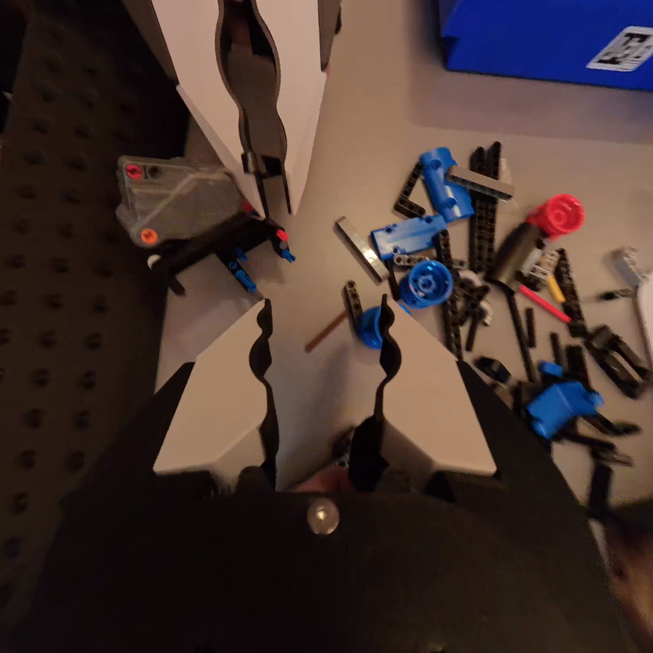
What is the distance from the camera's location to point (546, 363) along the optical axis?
200 mm

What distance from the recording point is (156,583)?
0.136ft

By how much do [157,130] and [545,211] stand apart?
0.276m

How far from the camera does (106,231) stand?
16.5 cm

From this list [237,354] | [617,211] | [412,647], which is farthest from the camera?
[617,211]

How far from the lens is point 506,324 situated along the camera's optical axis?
209 millimetres

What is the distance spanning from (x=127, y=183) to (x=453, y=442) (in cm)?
15.7

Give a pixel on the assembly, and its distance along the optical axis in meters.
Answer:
(198,226), 0.126 meters

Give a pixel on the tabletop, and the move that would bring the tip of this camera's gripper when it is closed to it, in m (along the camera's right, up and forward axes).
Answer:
(371,116), offset (0.035, 0.151, 0.064)

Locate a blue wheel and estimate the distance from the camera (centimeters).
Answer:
(425,284), 19.3 centimeters

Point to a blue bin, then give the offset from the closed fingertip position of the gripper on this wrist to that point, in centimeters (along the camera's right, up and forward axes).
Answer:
[547,38], offset (16.3, 19.8, 5.0)

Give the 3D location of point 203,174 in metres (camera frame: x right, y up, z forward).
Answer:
(-0.049, 0.060, 0.108)

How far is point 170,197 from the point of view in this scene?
112mm

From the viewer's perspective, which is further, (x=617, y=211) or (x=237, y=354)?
(x=617, y=211)

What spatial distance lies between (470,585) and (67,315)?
0.210 metres

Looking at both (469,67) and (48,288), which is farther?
(469,67)

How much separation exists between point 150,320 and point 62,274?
0.171 feet

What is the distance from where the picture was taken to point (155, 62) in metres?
0.185

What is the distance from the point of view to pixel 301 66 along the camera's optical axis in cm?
12.0

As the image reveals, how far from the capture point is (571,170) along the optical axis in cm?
23.1

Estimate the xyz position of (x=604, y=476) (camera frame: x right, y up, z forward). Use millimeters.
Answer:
(198, -107, 195)
